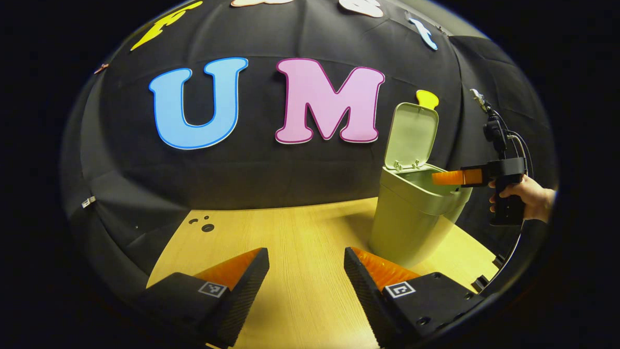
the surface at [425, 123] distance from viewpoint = 352 millimeters
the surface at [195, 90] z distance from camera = 308 millimeters
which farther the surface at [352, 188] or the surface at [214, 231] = the surface at [352, 188]
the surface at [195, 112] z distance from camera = 336 millimeters
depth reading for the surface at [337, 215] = 617 millimeters
